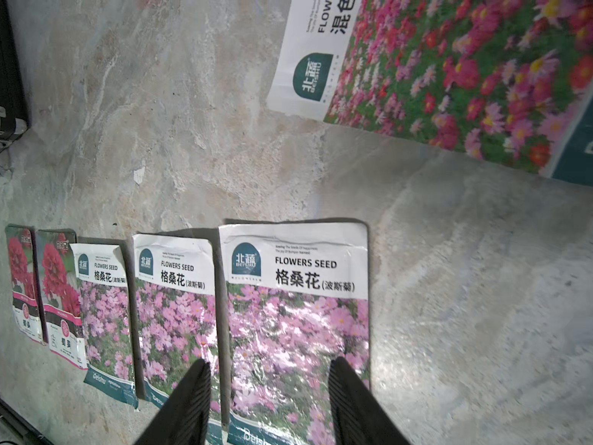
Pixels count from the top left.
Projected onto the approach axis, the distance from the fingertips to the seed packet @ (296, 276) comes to 8.6cm.
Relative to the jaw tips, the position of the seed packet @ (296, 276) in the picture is higher.
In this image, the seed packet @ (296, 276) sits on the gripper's right.
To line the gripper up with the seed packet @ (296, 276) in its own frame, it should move 2.2cm right and 2.4cm down.
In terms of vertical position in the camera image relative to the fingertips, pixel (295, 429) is further down.
